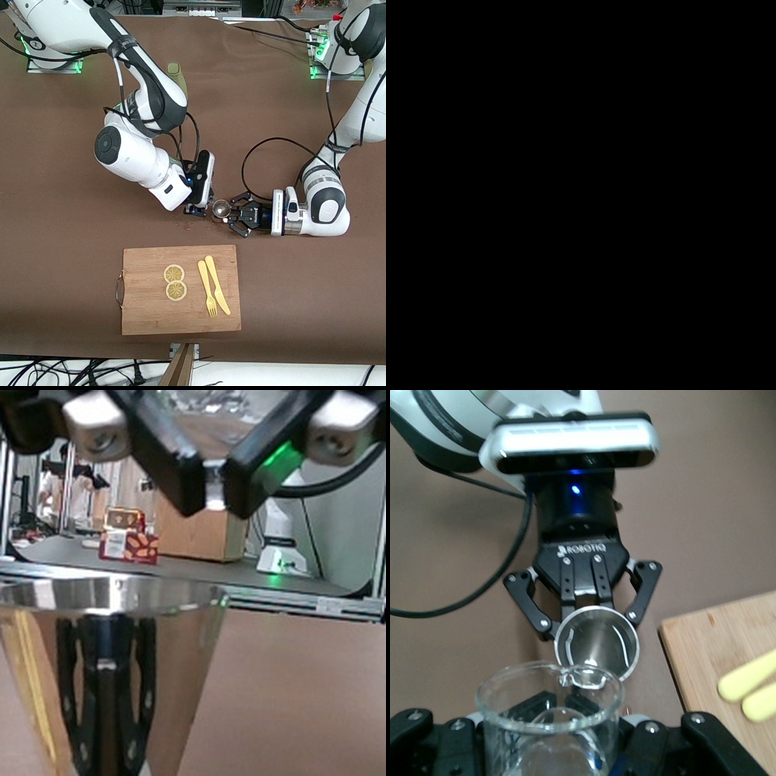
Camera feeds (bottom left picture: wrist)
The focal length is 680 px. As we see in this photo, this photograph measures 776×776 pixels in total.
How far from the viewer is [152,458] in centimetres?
21.7

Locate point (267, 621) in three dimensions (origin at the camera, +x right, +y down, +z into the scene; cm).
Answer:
(14.5, 7.5, 133.4)

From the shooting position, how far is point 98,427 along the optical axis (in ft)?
0.712

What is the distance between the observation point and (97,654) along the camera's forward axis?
109mm

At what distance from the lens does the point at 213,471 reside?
215 mm

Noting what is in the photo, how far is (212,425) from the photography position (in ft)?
0.706

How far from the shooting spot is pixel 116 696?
0.112 metres

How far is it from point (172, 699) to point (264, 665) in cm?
78.6

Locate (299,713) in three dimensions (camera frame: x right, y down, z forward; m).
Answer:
(0.104, 0.129, 0.672)

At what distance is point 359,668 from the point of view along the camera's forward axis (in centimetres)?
94.8

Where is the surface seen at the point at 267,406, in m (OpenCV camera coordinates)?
(0.023, -0.055, 0.214)

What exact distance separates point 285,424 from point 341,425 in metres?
0.017

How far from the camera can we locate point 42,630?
111 mm

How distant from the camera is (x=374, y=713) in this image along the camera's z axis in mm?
711

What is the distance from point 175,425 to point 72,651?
121 millimetres
